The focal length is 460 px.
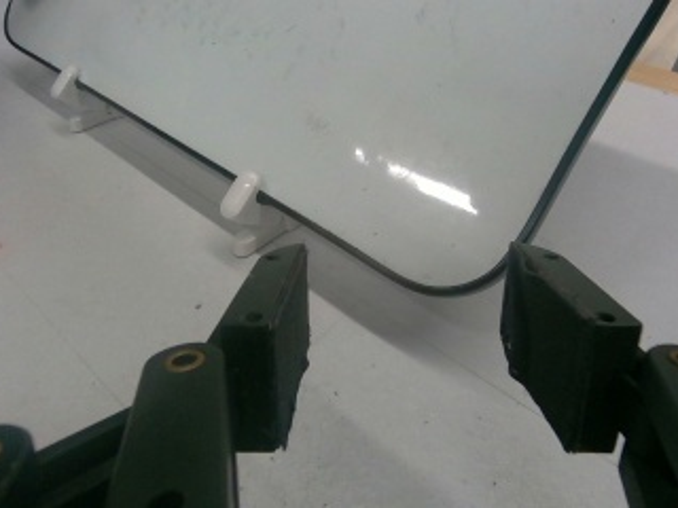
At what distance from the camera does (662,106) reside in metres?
0.312

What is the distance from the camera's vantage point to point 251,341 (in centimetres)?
7.3

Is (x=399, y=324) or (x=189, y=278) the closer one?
(x=399, y=324)

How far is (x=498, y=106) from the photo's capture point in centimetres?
16.0

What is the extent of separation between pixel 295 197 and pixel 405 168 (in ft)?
0.161

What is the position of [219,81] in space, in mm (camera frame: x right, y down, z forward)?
(-58, -85, 229)

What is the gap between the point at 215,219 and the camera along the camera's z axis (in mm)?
239

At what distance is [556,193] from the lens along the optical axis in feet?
0.482

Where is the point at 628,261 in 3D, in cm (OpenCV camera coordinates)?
(13.7, 0.4, 21.0)

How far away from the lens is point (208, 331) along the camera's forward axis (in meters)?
0.190

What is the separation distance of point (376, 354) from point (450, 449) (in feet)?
0.145

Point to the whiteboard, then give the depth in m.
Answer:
[342, 117], 0.191 m

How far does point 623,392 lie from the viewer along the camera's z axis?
0.226 ft

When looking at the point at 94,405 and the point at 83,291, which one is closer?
the point at 94,405

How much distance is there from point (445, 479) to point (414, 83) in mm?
143

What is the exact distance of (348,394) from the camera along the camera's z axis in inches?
6.61

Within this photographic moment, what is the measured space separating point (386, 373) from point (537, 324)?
9.7 cm
